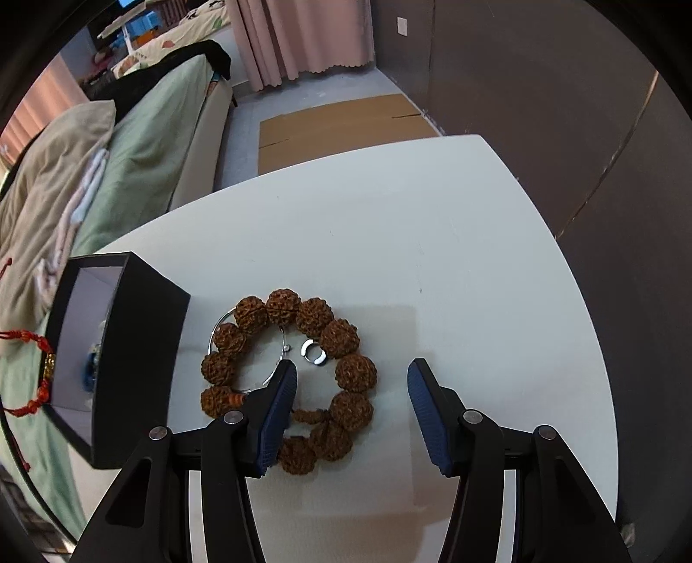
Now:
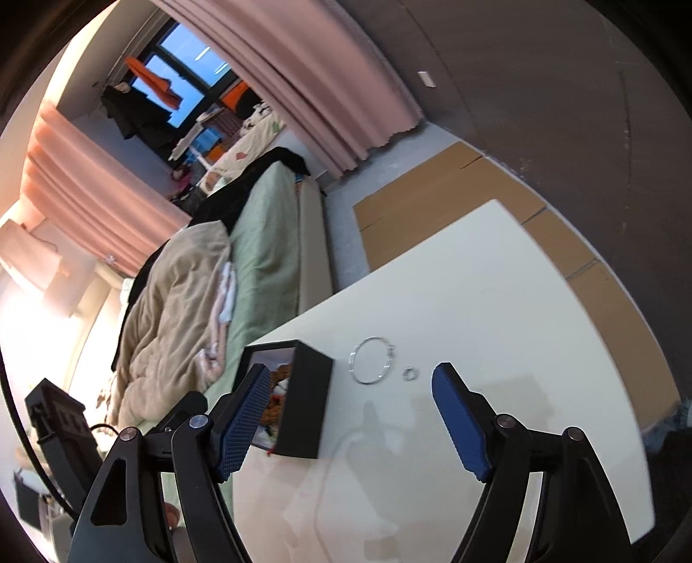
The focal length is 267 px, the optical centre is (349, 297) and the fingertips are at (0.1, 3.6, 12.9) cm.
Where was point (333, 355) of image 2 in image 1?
[191, 288]
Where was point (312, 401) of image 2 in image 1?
[147, 360]
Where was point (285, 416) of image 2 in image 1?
[100, 389]
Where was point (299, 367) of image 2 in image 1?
[126, 298]
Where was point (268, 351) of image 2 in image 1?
[100, 268]
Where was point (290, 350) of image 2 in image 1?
[124, 267]
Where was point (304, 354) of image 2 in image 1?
[136, 279]
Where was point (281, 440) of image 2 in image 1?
[97, 430]
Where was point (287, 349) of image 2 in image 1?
[120, 268]
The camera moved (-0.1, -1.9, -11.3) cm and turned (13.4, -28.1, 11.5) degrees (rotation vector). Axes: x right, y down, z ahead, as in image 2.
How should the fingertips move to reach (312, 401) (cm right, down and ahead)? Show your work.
In image 1: (147, 360)
Lens distortion: too large to triangulate
Depth by eye ~ 25.1 cm
Right of the camera ~ -3.7 cm
Down from the camera ~ 10.3 cm
Offset = (right, down, depth) - fingertips = (-3.7, 10.3, 25.1) - (0.1, 3.6, 12.9) = (-3.8, 6.7, 12.2) cm
Is that point where the fingertips would close? no
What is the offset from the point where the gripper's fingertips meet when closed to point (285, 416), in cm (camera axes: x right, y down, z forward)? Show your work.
In image 1: (100, 389)
Lens distortion: too large to triangulate
Depth by eye ~ 22.0 cm
Right of the camera ~ -5.8 cm
Down from the camera ~ 10.7 cm
Offset = (right, down, depth) - fingertips = (-5.8, 10.7, 22.0) - (0.1, 3.6, 12.9) = (-5.9, 7.1, 9.1) cm
Is that point where the fingertips would close? no
